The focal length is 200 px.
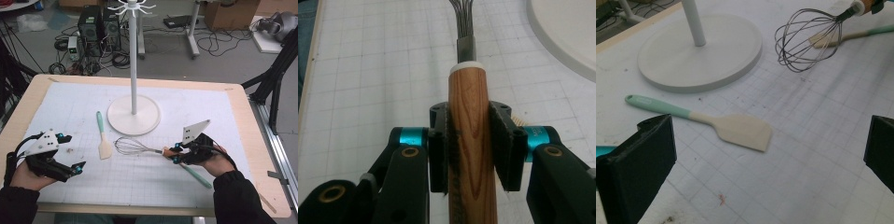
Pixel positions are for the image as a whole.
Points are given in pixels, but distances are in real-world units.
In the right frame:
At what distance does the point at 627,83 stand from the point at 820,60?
0.297m

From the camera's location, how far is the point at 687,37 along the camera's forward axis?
358mm

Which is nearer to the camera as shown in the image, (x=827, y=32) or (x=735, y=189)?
(x=735, y=189)

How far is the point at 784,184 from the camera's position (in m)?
0.196

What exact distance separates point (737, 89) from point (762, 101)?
42 millimetres

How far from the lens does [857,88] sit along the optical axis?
264mm

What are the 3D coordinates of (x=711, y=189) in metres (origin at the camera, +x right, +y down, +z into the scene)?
(-0.033, 0.077, 0.200)

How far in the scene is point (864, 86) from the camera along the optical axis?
0.868ft

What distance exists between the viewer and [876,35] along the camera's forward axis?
1.085 ft

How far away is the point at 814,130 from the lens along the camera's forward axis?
23.0cm

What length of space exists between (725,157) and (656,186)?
0.478ft

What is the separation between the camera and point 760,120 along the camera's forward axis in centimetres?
24.4

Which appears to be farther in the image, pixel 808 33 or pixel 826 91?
pixel 808 33

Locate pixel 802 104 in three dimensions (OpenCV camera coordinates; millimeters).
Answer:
(73, -10, 256)

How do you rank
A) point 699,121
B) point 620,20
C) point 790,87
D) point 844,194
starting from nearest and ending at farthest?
point 844,194 → point 699,121 → point 790,87 → point 620,20

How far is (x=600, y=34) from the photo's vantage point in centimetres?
167.4

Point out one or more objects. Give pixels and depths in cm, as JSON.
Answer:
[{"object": "spatula", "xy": [711, 122], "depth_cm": 24.5}]

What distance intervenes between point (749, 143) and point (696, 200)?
0.256 feet
